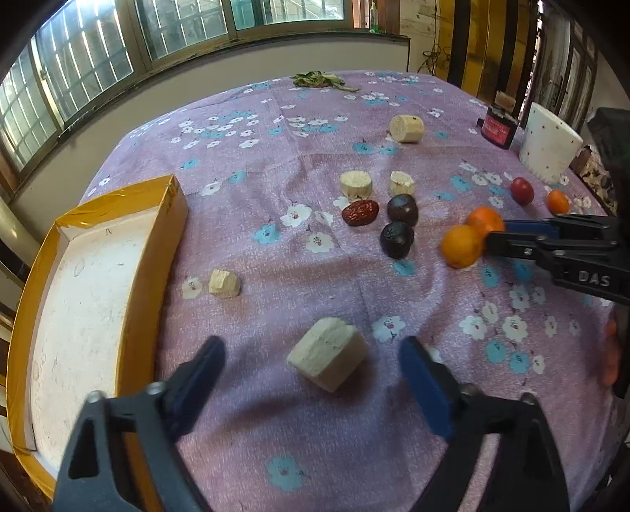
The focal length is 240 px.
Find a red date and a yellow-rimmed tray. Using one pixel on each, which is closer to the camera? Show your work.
Red date: pixel (359, 212), depth ≈ 17.4 cm
Yellow-rimmed tray: pixel (106, 319), depth ≈ 15.3 cm
Depths: 15.3 < 17.4
Closer: yellow-rimmed tray
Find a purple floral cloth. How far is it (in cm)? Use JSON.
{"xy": [256, 157], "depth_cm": 25.0}
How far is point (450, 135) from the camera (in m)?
0.267
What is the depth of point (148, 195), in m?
0.199
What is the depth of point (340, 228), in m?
0.181
